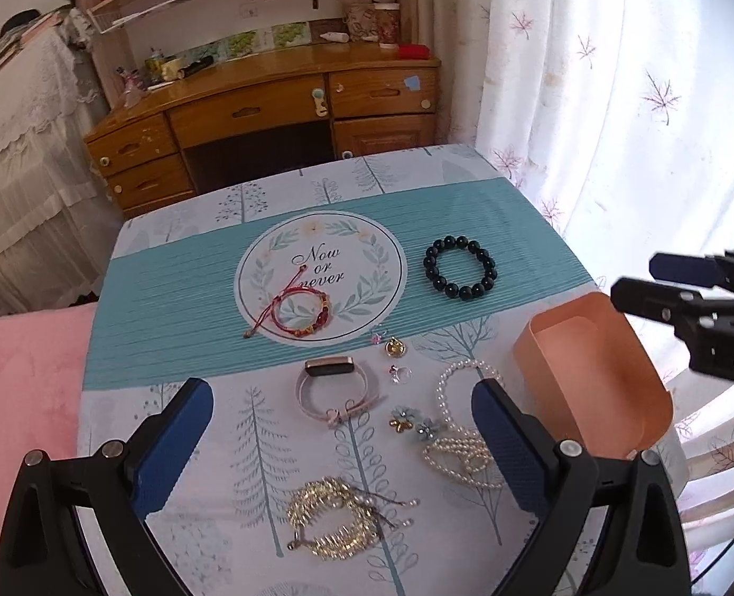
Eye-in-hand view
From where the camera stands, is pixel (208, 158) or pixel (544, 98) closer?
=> Pixel (544, 98).
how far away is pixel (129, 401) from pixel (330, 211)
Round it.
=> 35 cm.
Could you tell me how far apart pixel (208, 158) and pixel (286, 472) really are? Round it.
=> 99 cm.
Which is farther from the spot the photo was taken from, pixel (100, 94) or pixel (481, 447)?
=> Pixel (100, 94).
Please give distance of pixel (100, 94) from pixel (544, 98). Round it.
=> 145 cm.
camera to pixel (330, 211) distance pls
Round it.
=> 43 cm.
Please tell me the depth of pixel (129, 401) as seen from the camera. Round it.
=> 27 cm.
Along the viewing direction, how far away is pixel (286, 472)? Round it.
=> 24 cm.
